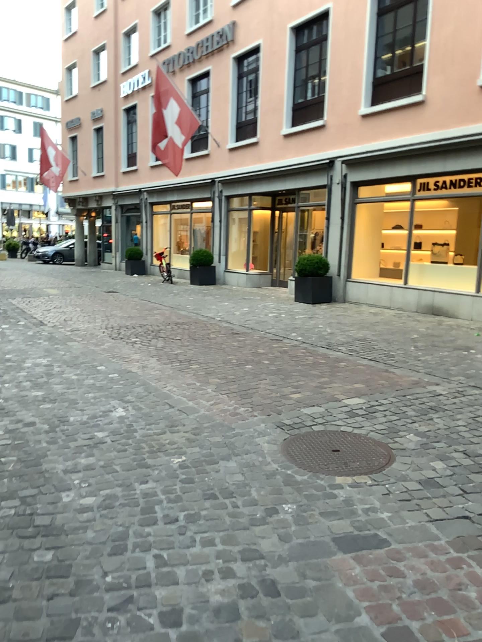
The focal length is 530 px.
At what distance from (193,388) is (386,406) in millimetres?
1690

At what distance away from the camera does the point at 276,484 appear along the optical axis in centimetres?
299

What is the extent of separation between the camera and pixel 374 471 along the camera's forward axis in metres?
3.15

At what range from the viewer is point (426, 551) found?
7.68ft

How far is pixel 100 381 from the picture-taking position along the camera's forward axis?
4934 millimetres

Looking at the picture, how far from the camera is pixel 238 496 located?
2828 mm

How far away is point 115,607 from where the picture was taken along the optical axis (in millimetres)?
1935

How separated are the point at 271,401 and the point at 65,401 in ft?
5.53

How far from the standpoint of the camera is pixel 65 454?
10.7ft

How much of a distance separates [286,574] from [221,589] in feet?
0.94

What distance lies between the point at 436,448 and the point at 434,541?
44.6 inches

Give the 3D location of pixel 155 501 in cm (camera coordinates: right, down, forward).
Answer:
(-43, 96, 272)

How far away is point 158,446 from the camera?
346cm

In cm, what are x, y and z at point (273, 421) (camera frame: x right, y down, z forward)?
(25, 81, 402)

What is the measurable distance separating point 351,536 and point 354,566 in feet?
0.79

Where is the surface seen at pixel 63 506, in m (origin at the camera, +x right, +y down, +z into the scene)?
(-0.88, 0.95, 2.63)

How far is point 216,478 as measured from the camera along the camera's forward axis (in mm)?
3021
